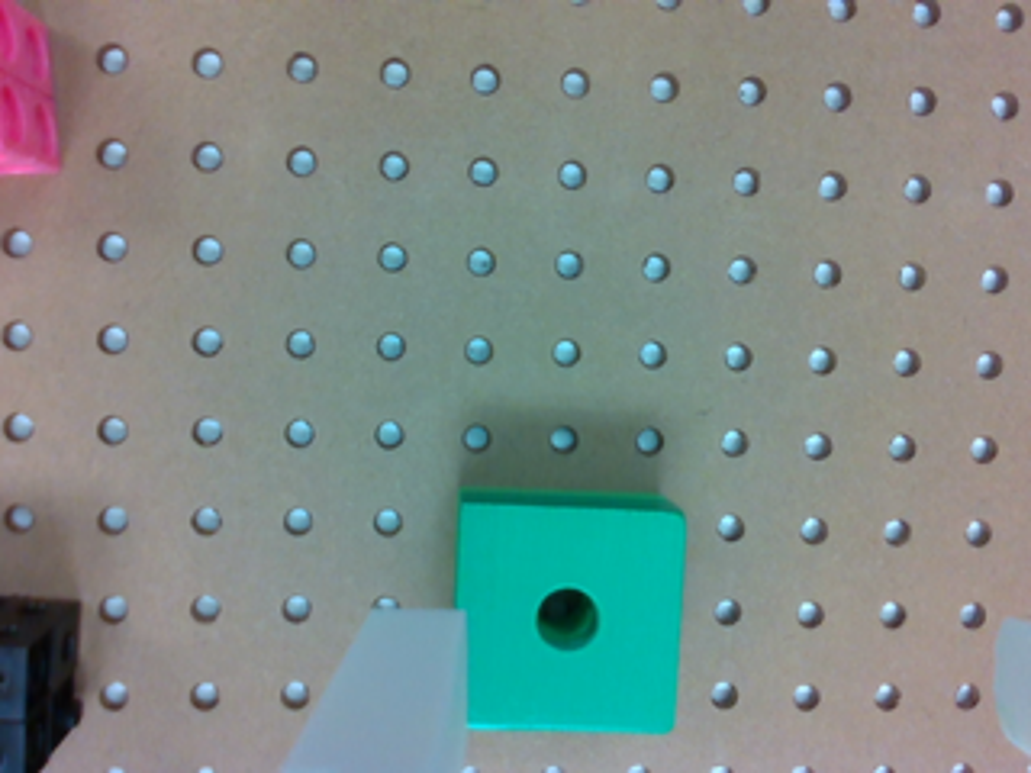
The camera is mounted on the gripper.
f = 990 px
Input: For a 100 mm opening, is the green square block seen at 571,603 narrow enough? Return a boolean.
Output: True
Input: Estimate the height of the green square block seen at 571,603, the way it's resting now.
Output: 31 mm.
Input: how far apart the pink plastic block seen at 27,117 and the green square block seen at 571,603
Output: 194 mm.
